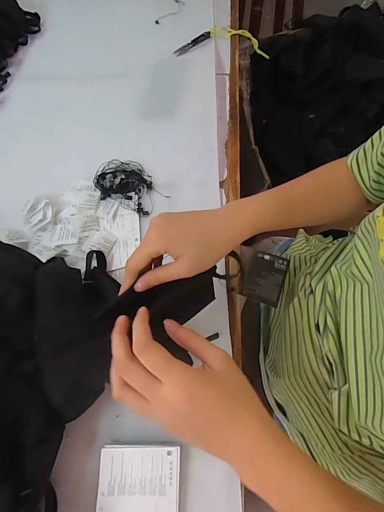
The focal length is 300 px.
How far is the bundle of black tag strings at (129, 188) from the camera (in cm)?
51.2
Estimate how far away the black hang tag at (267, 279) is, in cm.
39.8
